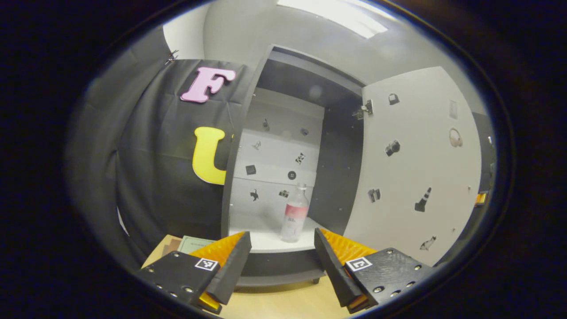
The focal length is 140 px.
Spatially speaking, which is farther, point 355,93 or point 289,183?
point 289,183

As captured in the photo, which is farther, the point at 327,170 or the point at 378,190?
the point at 327,170

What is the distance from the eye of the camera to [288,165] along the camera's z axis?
60.5cm

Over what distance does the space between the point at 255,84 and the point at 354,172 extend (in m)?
0.405

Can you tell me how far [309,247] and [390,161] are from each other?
0.355 meters

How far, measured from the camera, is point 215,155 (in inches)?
26.23

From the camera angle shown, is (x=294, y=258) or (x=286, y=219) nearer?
(x=286, y=219)

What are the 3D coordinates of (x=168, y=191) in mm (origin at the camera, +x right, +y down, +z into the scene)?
(-593, 176, 552)

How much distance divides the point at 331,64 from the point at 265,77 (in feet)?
0.819

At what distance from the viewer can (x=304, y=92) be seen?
539mm

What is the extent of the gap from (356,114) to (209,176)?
0.725 metres

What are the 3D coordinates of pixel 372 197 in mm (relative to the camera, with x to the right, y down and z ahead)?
(252, 114, 321)

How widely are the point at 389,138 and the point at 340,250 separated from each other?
35.8 cm

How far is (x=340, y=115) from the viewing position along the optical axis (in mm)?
535

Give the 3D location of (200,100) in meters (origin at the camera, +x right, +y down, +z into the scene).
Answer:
(-0.477, -0.408, 0.656)

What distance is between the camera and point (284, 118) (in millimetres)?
602

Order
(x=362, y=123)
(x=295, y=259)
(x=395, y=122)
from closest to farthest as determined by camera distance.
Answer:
(x=395, y=122) < (x=362, y=123) < (x=295, y=259)

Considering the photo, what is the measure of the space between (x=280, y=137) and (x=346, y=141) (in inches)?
10.82

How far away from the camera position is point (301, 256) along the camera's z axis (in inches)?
19.99

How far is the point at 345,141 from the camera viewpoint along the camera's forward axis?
1.606ft

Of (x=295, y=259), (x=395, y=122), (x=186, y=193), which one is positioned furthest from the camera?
(x=186, y=193)

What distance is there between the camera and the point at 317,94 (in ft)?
1.738

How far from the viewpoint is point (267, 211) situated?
58.0 cm
